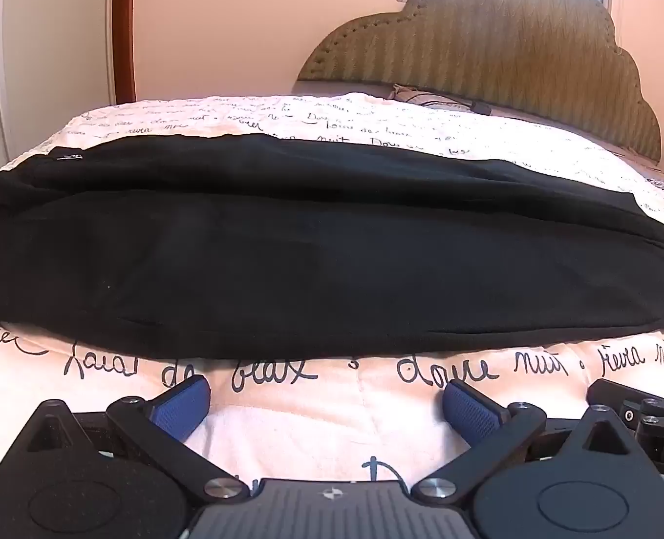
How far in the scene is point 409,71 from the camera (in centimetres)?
134.0

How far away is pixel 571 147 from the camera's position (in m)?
0.688

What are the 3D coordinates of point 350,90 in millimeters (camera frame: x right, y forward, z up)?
(79, 1407, 762)

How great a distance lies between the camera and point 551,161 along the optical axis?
0.546 meters

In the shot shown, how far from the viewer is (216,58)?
4.376ft

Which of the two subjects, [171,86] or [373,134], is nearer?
[373,134]

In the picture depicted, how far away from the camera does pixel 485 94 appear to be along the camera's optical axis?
4.587 feet

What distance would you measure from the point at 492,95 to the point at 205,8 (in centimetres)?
132.7

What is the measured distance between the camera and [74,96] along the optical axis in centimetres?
96.8

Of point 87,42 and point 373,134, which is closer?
point 373,134

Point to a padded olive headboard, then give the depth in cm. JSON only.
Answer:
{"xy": [482, 48], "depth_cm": 126.3}

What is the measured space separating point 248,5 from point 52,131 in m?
0.926

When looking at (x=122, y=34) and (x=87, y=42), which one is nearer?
(x=87, y=42)

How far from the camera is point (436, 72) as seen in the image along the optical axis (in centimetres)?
134.1

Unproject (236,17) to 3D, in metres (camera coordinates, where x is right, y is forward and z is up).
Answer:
(-0.401, 1.228, 1.081)

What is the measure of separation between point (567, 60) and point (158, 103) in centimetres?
175.7

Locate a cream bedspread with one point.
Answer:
(336, 438)

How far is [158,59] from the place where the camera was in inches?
51.64

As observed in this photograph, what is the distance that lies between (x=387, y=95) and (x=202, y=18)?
35.02 inches
